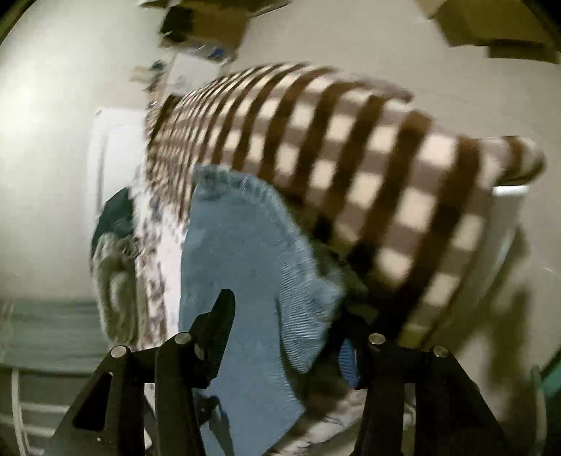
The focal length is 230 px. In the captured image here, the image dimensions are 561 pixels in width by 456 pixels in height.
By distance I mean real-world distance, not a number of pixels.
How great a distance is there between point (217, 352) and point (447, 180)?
134 mm

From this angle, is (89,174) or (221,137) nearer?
(221,137)

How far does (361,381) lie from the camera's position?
6.3 centimetres

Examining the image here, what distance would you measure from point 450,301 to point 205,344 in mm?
116

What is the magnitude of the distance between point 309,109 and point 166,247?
327 millimetres

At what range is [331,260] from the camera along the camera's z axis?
4.61 inches

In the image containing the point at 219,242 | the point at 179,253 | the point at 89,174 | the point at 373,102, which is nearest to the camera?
the point at 373,102

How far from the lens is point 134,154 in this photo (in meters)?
1.810

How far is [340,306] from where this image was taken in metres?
0.098

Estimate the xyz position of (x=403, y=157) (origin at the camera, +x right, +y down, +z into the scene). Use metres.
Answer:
(0.067, -0.039, 0.105)

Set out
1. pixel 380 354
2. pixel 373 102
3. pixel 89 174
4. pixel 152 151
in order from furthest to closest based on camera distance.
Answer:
1. pixel 89 174
2. pixel 152 151
3. pixel 373 102
4. pixel 380 354

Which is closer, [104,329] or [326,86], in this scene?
[326,86]

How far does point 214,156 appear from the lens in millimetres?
236

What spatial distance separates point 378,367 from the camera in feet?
0.199

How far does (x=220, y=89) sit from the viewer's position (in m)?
0.261

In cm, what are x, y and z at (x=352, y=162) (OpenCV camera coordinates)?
(4.4, -4.0, 12.8)

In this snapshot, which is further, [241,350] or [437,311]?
[241,350]

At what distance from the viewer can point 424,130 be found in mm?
98

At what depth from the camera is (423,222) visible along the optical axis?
0.319 ft

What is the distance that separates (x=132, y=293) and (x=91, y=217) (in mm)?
1977

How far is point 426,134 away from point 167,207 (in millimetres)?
386

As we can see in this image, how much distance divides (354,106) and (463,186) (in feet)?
0.279

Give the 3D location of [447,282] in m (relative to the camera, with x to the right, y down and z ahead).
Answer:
(0.082, 0.026, 0.086)
